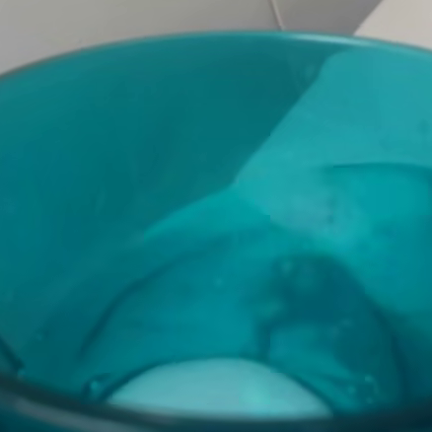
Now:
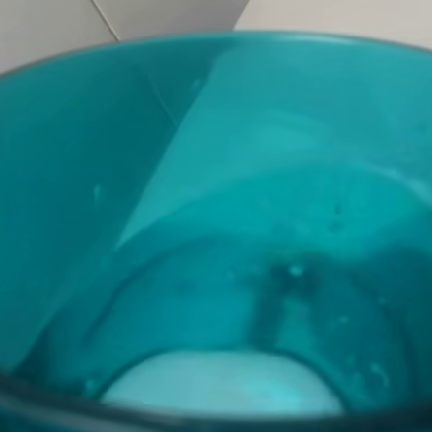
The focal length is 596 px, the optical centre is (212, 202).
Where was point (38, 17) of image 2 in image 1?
out of view
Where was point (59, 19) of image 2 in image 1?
out of view
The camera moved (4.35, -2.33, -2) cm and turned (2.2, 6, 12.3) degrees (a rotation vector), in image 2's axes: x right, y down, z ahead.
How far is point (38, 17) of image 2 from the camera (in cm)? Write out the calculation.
In image 1: out of view, so can't triangulate
Depth ≈ 56.3 cm
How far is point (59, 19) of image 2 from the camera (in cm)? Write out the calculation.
In image 1: out of view, so can't triangulate
Depth ≈ 58.0 cm
